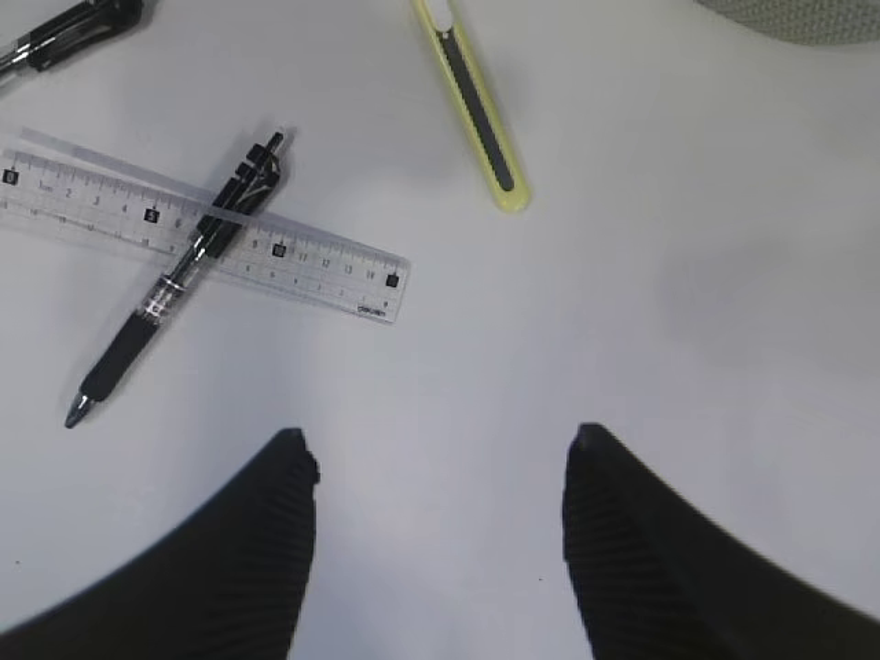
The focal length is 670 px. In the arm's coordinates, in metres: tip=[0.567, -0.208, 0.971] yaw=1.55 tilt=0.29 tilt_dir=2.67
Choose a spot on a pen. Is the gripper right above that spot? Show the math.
Pen: pixel (249, 189)
Where the gripper would land: (376, 294)
Error right in the picture ≈ -0.051 m
Error up in the picture ≈ 0.046 m
Picture right, in the arm's axes = (cos(yaw), sin(yaw)) = (cos(1.55), sin(1.55)) = (0.021, 1.000)
Picture up, in the arm's axes = (-sin(yaw), cos(yaw)) = (-1.000, 0.021)
Move = error right * picture right + error up * picture up = -0.051 * (0.021, 1.000) + 0.046 * (-1.000, 0.021) = (-0.047, -0.050) m
New position = tip + move = (0.567, -0.208) + (-0.047, -0.050) = (0.520, -0.258) m
Length of the move = sqrt((-0.047)^2 + (-0.050)^2) = 0.069 m
Lined up (within 0.02 m)? 0.069 >= 0.02, so no
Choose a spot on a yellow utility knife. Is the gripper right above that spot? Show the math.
Yellow utility knife: pixel (472, 96)
Where the gripper would land: (376, 294)
Error right in the picture ≈ 0.043 m
Error up in the picture ≈ 0.084 m
Picture right, in the arm's axes = (cos(yaw), sin(yaw)) = (cos(1.55), sin(1.55)) = (0.021, 1.000)
Picture up, in the arm's axes = (-sin(yaw), cos(yaw)) = (-1.000, 0.021)
Move = error right * picture right + error up * picture up = 0.043 * (0.021, 1.000) + 0.084 * (-1.000, 0.021) = (-0.083, 0.045) m
New position = tip + move = (0.567, -0.208) + (-0.083, 0.045) = (0.484, -0.163) m
Length of the move = sqrt((-0.083)^2 + 0.045^2) = 0.094 m
Lined up (within 0.02 m)? 0.094 >= 0.02, so no
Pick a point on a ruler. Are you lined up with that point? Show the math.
Ruler: pixel (59, 200)
Where the gripper would land: (376, 294)
Error right in the picture ≈ -0.120 m
Error up in the picture ≈ 0.042 m
Picture right, in the arm's axes = (cos(yaw), sin(yaw)) = (cos(1.55), sin(1.55)) = (0.021, 1.000)
Picture up, in the arm's axes = (-sin(yaw), cos(yaw)) = (-1.000, 0.021)
Move = error right * picture right + error up * picture up = -0.120 * (0.021, 1.000) + 0.042 * (-1.000, 0.021) = (-0.045, -0.119) m
New position = tip + move = (0.567, -0.208) + (-0.045, -0.119) = (0.522, -0.327) m
Length of the move = sqrt((-0.045)^2 + (-0.119)^2) = 0.127 m
Lined up (within 0.02 m)? 0.127 >= 0.02, so no
